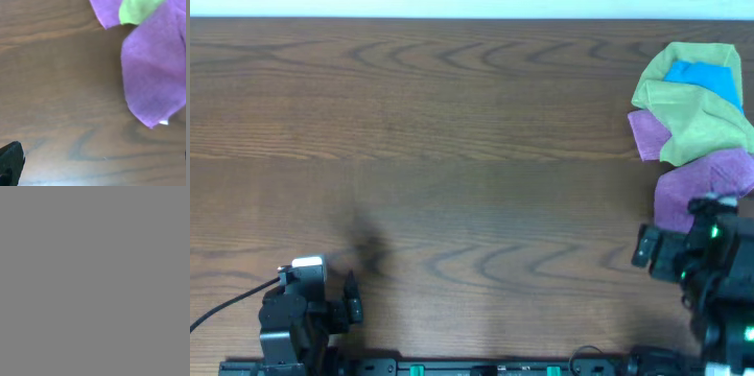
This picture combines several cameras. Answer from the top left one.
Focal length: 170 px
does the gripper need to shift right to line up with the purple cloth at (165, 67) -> Yes
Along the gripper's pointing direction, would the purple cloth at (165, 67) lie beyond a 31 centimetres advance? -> No
